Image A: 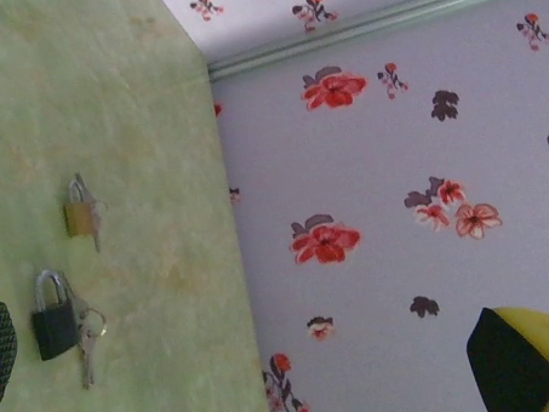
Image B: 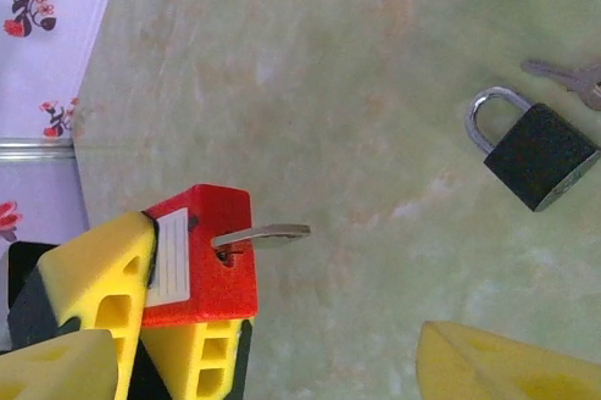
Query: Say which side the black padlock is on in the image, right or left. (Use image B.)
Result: Right
